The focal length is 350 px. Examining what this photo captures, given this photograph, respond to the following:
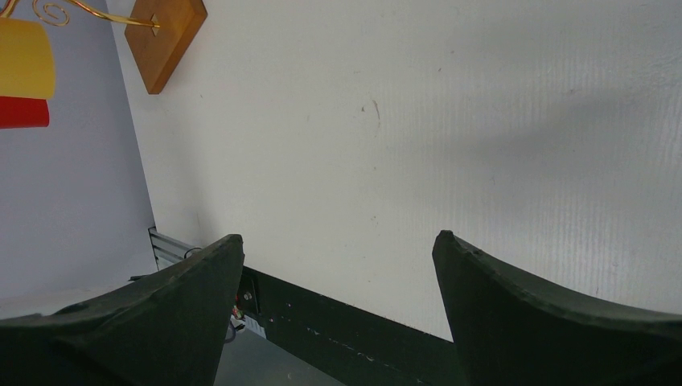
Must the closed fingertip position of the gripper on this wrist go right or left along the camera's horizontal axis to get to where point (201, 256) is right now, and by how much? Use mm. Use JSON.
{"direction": "left", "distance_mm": 44}

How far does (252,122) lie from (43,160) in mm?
482

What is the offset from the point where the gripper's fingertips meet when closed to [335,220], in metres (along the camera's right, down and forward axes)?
(-0.006, 0.011, 0.261)

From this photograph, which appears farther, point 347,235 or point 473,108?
point 347,235

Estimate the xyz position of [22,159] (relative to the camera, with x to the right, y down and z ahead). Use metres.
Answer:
(-0.582, -0.067, 0.628)

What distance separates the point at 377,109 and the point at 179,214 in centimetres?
51.2

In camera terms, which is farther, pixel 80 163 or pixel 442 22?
pixel 80 163

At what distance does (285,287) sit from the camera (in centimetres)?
51.2

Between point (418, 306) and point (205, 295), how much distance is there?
29.7 cm

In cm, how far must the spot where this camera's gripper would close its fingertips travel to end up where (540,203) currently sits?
19.3

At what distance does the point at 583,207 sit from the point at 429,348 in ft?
0.692

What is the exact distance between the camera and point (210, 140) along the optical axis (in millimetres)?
546

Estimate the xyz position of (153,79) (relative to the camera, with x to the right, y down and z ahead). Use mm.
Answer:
(-316, -196, 578)

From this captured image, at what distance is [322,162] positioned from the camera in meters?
0.402

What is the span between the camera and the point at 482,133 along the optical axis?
0.919ft

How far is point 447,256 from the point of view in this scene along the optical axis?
13.0 cm

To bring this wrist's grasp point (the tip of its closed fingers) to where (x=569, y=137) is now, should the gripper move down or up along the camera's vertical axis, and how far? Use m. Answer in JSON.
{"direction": "up", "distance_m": 0.059}

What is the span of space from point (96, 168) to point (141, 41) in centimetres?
30.4

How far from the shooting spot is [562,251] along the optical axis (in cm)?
26.3

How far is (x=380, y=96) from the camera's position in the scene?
0.333 meters

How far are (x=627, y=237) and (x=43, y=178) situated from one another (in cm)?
87.4

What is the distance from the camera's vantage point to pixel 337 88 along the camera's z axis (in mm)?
363

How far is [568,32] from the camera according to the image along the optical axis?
22.9cm

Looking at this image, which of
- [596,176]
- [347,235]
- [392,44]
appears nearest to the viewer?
[596,176]

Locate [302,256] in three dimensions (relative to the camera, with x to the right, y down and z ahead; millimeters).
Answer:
(-52, 80, 466)

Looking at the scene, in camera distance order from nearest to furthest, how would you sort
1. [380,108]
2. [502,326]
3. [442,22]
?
[502,326] → [442,22] → [380,108]
